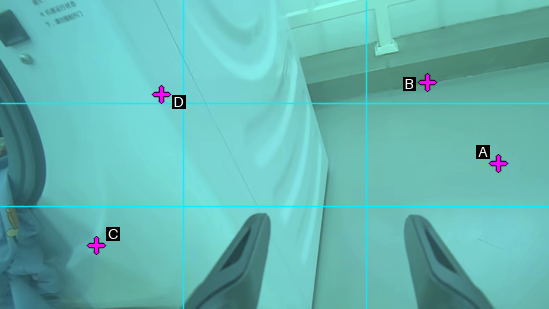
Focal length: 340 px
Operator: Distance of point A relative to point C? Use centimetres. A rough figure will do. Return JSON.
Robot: {"estimate_cm": 68}
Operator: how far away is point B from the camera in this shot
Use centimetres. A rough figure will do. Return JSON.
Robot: {"estimate_cm": 99}
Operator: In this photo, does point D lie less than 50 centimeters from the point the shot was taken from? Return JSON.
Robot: {"estimate": true}
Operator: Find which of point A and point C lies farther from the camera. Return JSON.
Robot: {"estimate": "point A"}
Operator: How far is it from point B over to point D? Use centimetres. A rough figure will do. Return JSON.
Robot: {"estimate_cm": 91}
